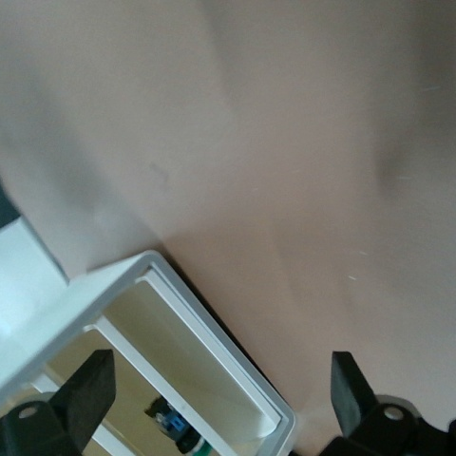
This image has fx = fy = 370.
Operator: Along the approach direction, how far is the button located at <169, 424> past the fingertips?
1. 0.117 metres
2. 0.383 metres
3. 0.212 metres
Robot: 3.
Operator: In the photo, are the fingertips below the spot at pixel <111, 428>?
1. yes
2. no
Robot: 2.
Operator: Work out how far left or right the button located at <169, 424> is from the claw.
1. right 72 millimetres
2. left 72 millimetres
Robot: 2.
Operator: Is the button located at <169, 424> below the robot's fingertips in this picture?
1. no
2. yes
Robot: 2.
